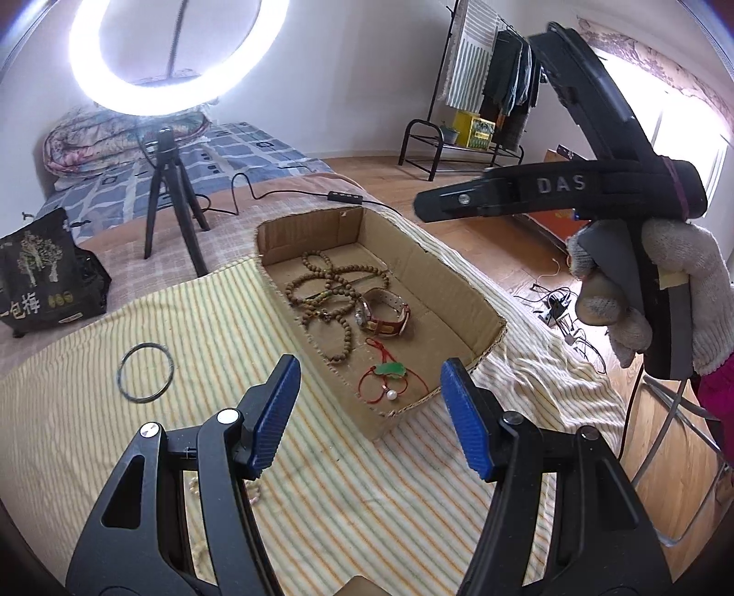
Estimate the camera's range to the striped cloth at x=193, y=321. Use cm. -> Roughly 26.5 centimeters
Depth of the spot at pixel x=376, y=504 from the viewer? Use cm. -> Roughly 17.0 centimeters
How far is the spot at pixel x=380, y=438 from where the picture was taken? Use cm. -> Roughly 21.0 centimeters
